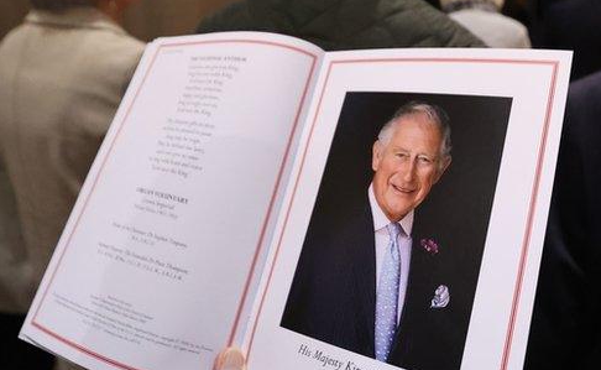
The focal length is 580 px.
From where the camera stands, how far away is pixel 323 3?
1.12m

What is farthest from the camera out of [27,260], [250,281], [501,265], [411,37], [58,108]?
[27,260]

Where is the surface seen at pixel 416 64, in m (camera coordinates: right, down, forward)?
(0.12, -0.12, 0.58)

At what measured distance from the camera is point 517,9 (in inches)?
137

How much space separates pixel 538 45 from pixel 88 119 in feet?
9.76

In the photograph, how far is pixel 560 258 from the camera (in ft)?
2.85

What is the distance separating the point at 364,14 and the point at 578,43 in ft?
8.14

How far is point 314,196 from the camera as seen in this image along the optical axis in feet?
2.04

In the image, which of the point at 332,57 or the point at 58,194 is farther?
the point at 58,194

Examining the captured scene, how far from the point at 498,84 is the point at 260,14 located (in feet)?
2.48

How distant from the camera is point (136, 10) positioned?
2824 mm

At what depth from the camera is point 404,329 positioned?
522mm

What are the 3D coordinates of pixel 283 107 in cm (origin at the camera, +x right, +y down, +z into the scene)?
(-2, -9, 67)

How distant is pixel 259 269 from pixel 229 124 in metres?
0.16

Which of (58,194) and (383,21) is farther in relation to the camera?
(58,194)

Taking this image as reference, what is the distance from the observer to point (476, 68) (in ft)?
1.78

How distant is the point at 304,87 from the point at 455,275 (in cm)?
28

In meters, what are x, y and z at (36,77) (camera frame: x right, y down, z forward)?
(-0.61, -0.26, 1.42)

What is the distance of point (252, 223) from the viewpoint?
653mm

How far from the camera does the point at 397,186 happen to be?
57 cm

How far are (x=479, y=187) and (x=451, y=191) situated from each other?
0.09 ft

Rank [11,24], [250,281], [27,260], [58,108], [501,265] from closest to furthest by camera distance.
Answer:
1. [501,265]
2. [250,281]
3. [58,108]
4. [27,260]
5. [11,24]

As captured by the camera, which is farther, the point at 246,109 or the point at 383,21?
the point at 383,21
